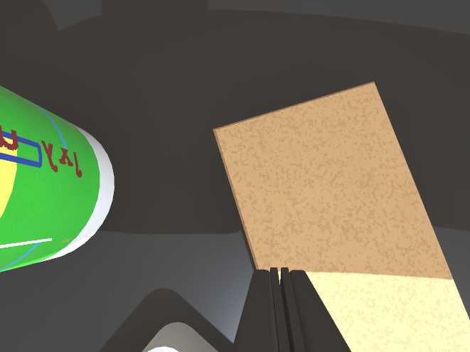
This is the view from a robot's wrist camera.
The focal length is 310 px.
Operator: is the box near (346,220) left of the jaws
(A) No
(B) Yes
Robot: (A)
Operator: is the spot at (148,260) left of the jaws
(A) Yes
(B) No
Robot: (A)
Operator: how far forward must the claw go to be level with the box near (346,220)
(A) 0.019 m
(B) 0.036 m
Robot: (B)
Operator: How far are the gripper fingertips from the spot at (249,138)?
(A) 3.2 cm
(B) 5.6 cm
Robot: (B)
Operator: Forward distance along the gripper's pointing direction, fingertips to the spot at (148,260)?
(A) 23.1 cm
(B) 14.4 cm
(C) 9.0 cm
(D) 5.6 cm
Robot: (D)
